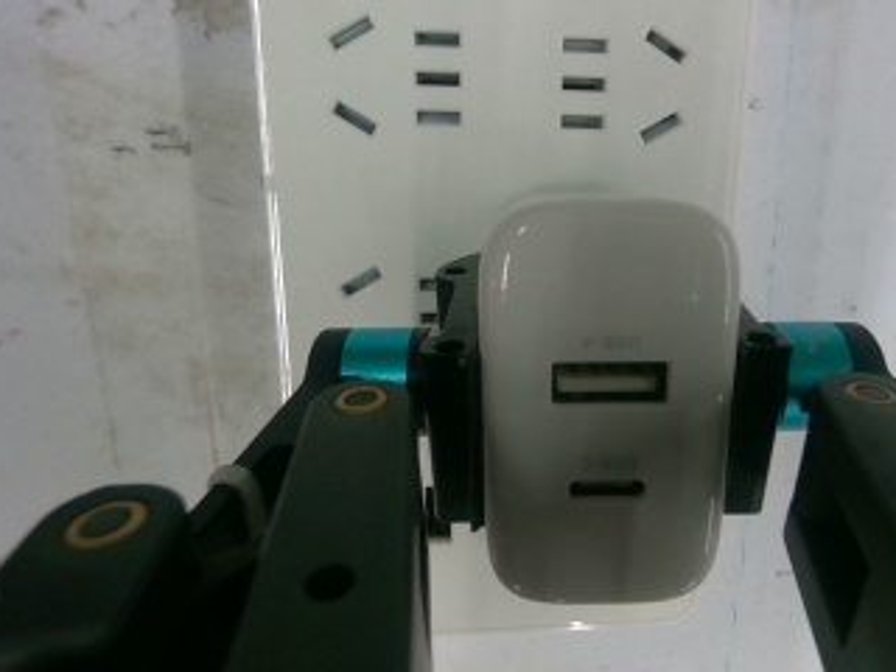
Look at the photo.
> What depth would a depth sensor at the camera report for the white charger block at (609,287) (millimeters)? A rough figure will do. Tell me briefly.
Approximately 78 mm.
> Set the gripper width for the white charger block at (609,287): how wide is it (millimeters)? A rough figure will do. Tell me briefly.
Roughly 33 mm.
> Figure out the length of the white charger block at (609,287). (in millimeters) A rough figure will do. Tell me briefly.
56 mm.
